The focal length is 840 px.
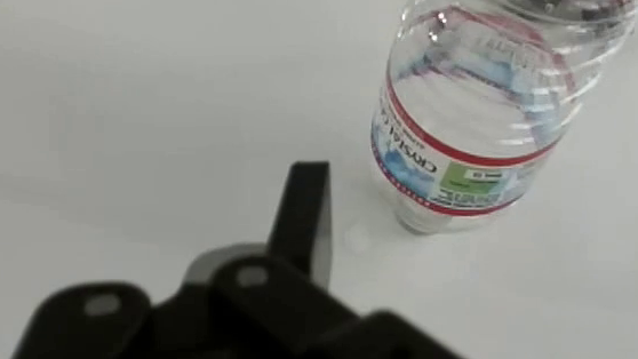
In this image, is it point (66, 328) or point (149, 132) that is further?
point (149, 132)

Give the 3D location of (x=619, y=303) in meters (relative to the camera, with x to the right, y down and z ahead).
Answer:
(0.125, 0.052, 0.347)

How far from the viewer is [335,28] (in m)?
0.400

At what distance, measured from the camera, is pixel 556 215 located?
0.364 meters

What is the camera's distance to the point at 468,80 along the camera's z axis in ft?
0.758

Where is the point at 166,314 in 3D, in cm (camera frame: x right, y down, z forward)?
(-2.0, 1.8, 11.8)

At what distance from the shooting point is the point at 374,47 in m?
0.397

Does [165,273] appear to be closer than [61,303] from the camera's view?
No

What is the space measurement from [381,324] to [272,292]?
20 millimetres

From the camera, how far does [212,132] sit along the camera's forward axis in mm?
364

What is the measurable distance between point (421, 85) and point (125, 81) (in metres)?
0.171

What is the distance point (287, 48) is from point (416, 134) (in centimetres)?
14.7

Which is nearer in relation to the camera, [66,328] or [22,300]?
[66,328]

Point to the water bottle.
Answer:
[517,30]

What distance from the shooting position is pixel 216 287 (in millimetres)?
116

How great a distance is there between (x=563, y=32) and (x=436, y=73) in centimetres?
4.2

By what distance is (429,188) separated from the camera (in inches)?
10.87

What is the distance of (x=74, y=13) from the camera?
1.272ft
